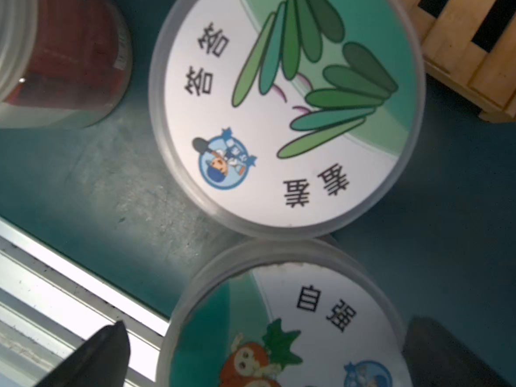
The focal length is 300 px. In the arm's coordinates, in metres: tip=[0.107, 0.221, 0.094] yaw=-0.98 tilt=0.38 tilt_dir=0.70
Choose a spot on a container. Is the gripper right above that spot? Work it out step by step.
Container: pixel (293, 366)
Spot straight below the gripper: (261, 344)
Offset right in the picture ≈ 0.010 m
Offset up in the picture ≈ -0.004 m
Picture right, in the arm's axes = (cos(yaw), sin(yaw)) = (cos(-0.98), sin(-0.98)) = (0.557, -0.830)
Picture up, in the arm's axes = (-sin(yaw), cos(yaw)) = (0.830, 0.557)
Move = offset right * picture right + offset up * picture up = 0.010 * (0.557, -0.830) + (-0.004) * (0.830, 0.557) = (0.002, -0.011) m
Target = tip + move = (0.107, 0.221) + (0.002, -0.011) = (0.109, 0.210) m
Distance to move = sqrt(0.002^2 + (-0.011)^2) = 0.011 m
Lined up (within 0.02 m)? 0.011 < 0.02, so yes
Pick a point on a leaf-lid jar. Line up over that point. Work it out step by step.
Leaf-lid jar: pixel (286, 87)
Spot straight below the gripper: (261, 344)
Offset right in the picture ≈ 0.007 m
Offset up in the picture ≈ 0.076 m
Picture right, in the arm's axes = (cos(yaw), sin(yaw)) = (cos(-0.98), sin(-0.98)) = (0.557, -0.830)
Picture up, in the arm's axes = (-sin(yaw), cos(yaw)) = (0.830, 0.557)
Move = offset right * picture right + offset up * picture up = 0.007 * (0.557, -0.830) + 0.076 * (0.830, 0.557) = (0.067, 0.037) m
Target = tip + move = (0.107, 0.221) + (0.067, 0.037) = (0.174, 0.258) m
Distance to move = sqrt(0.067^2 + 0.037^2) = 0.077 m
Lined up to begin with (within 0.02 m)? 0.077 >= 0.02, so no
